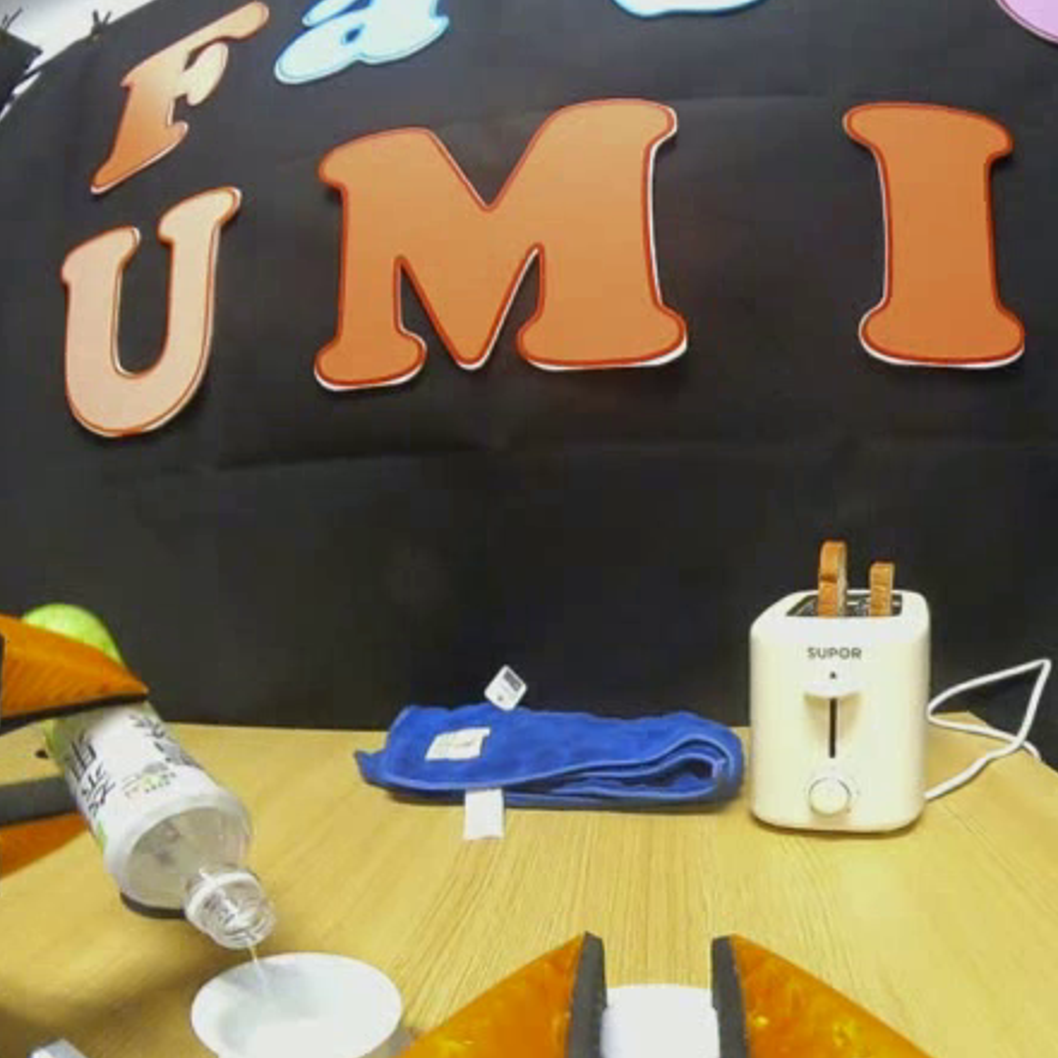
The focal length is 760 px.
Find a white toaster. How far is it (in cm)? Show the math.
Location: (836, 706)
Endpoints: (751, 704), (926, 709)
Size in pixels = sqrt((926 - 751)**2 + (709 - 704)**2) = 175 px
True size ~ 11.4 cm
Depth = focal length * true size / size in pixels = 760 * 11.4 / 175 = 49.5 cm
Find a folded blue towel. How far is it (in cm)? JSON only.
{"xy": [555, 756], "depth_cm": 60.2}
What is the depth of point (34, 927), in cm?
32.0
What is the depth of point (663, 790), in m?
0.547
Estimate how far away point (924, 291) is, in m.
0.579
